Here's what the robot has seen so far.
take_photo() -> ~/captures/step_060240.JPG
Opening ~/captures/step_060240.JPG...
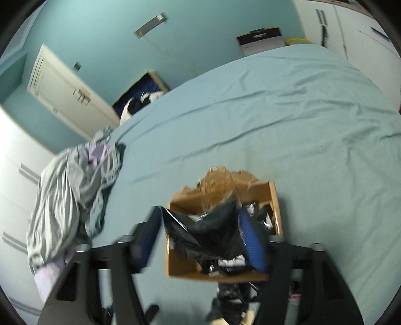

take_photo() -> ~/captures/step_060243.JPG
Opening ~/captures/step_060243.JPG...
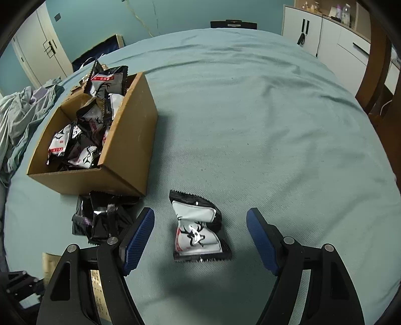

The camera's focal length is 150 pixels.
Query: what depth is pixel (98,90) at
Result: It's 12.2 centimetres away.
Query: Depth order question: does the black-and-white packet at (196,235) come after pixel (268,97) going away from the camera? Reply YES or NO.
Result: NO
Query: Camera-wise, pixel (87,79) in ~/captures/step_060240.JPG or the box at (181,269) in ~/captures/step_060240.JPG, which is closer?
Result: It looks like the box at (181,269) in ~/captures/step_060240.JPG is nearer.
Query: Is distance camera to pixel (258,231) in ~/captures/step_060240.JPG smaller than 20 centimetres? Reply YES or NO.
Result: YES
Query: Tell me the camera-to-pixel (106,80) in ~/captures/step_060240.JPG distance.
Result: Its depth is about 134.5 centimetres.
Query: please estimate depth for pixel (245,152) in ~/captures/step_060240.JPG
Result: Looks like 32.0 centimetres.
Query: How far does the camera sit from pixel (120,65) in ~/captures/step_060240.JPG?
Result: Its depth is about 122.0 centimetres.
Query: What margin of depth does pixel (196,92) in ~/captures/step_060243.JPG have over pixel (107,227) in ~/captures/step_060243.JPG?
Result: Close to 10.2 centimetres.
